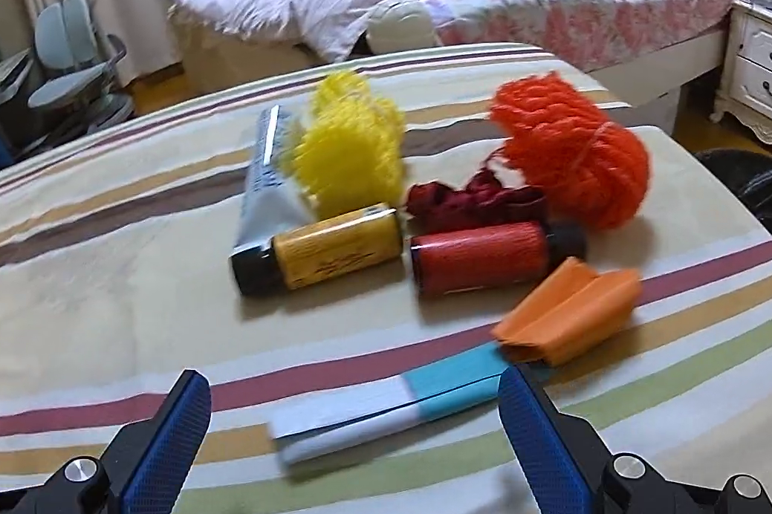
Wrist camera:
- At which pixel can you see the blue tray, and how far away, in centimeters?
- There isn't a blue tray in this view.
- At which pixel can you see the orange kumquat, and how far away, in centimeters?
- I don't see any orange kumquat in this image.
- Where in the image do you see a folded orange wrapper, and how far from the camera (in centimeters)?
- (x=571, y=313), 13.8 cm
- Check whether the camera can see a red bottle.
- yes
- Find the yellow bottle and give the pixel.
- (x=325, y=250)
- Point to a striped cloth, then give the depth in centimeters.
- (x=13, y=295), 21.8 cm
